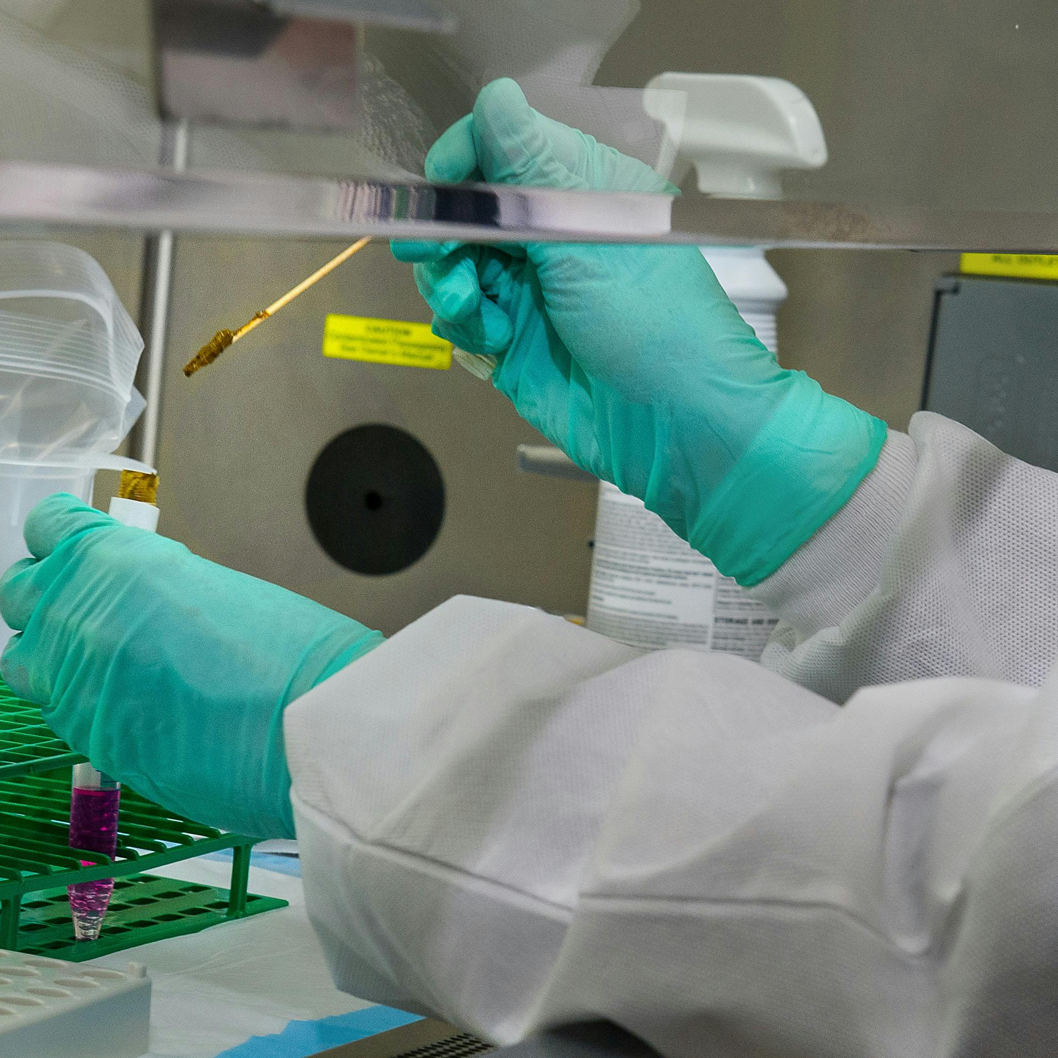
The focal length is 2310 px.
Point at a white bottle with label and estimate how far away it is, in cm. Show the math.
Location: (625, 529)
Edges: (660, 646), (755, 76)
Span in pixels = √((755 - 660)² + (646 - 76)²) = 578 px
True span ≈ 27.0 cm
Depth = focal length × true span / span in pixels = 2310 × 27.0 / 578 = 107.9 cm
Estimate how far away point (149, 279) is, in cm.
130.5
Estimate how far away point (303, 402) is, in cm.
130.3
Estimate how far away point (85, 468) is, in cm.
101.3
